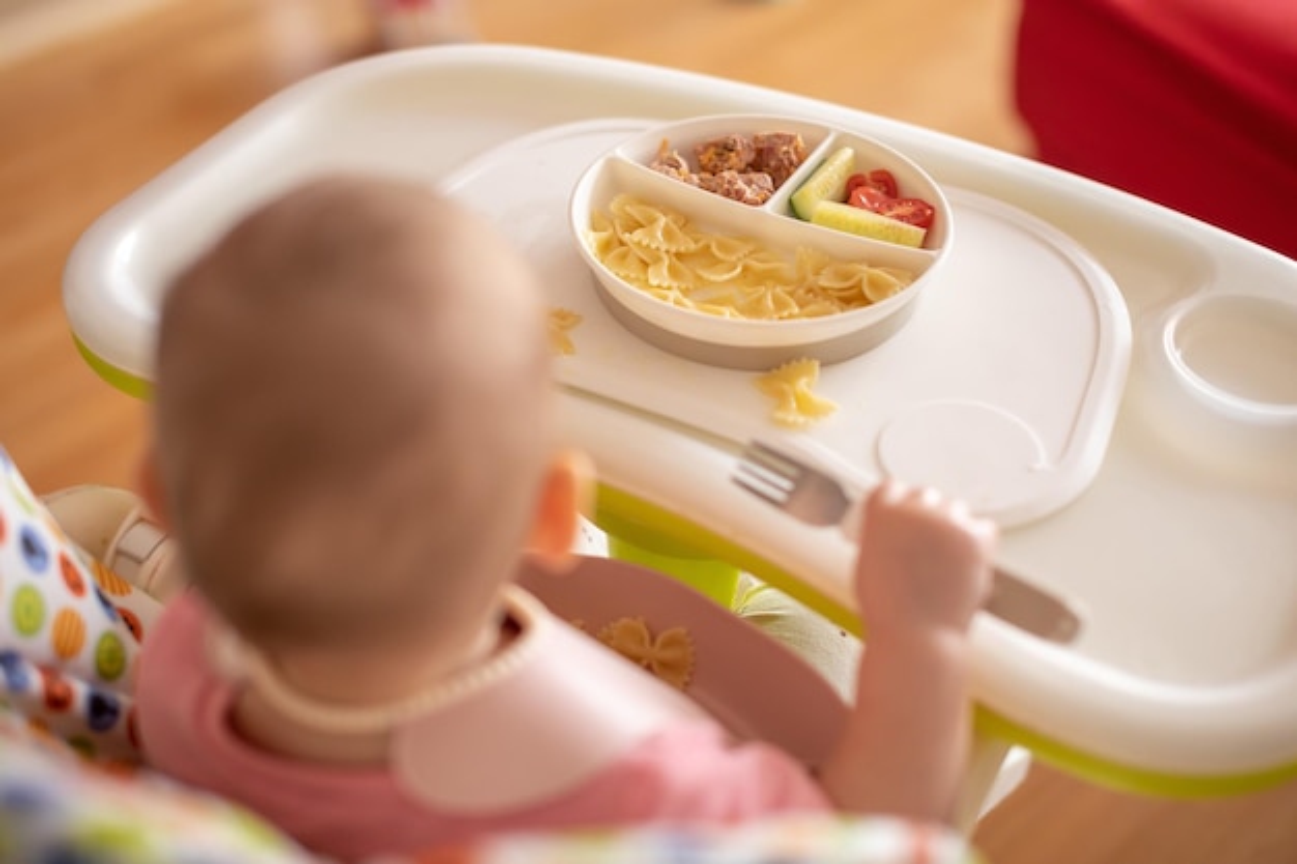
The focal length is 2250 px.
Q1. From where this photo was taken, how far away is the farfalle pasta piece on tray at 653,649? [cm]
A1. 84.1

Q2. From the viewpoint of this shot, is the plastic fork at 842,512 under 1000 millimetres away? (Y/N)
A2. Y

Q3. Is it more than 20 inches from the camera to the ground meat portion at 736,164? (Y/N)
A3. Y

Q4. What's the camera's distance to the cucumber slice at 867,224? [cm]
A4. 91.3

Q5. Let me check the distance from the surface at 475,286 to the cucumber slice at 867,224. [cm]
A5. 30.5

